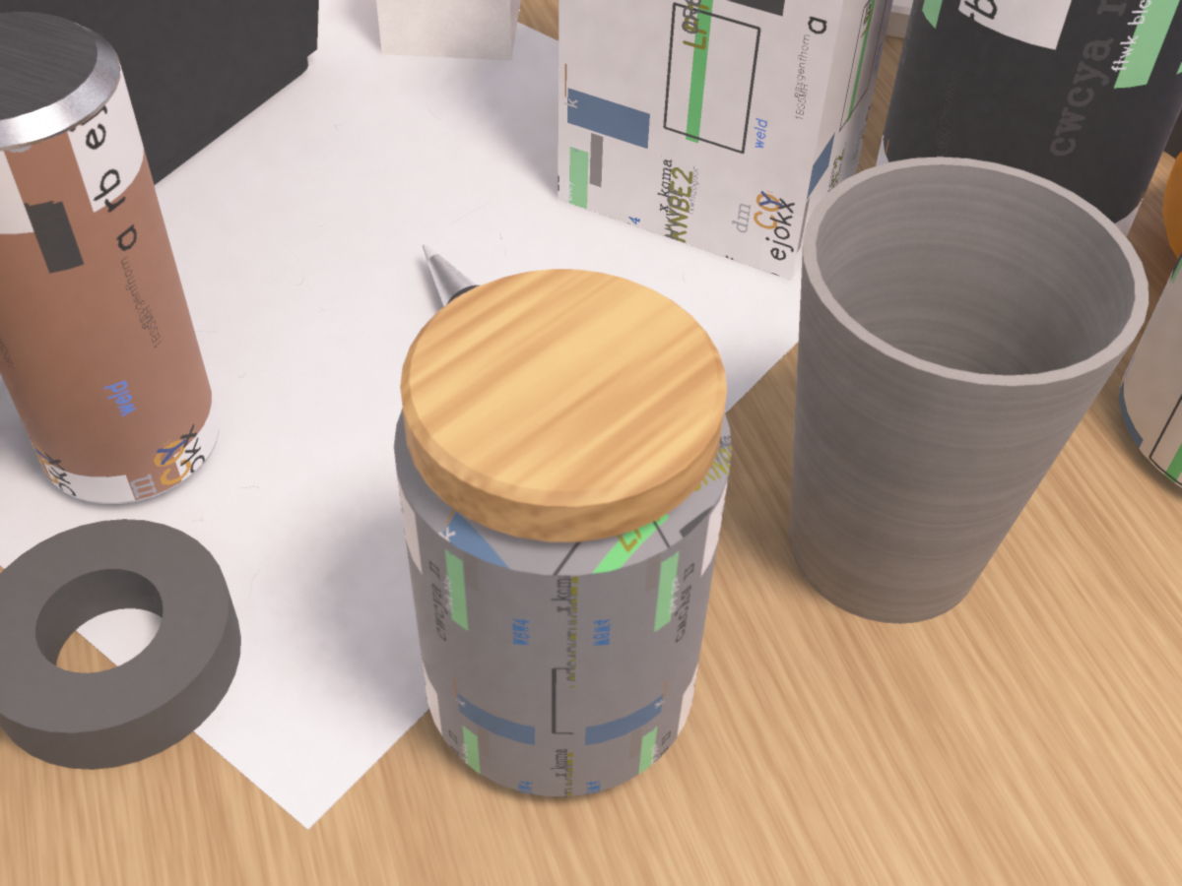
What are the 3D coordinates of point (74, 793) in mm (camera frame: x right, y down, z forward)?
(-129, 88, 334)

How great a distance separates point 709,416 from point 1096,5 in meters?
0.190

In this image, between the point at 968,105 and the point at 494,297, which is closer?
the point at 494,297

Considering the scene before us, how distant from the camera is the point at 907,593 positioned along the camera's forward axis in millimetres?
358

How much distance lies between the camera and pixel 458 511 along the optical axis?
0.849 feet

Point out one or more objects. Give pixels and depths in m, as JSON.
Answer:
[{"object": "jar", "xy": [561, 523], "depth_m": 0.250}, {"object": "cup", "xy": [923, 431], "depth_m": 0.300}]

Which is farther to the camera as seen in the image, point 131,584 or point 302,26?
point 302,26

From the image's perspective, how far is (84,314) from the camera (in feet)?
1.096

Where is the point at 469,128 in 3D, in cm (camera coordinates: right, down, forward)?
(-4.7, -12.2, 51.8)

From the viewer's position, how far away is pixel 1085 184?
1.331 ft

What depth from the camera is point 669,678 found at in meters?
0.307

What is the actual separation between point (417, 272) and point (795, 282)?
132mm

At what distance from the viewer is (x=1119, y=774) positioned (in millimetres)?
344

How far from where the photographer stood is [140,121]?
459 mm

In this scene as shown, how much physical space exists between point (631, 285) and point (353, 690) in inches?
5.58

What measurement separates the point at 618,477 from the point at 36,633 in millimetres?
180

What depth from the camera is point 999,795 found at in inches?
13.36

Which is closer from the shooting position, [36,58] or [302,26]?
[36,58]
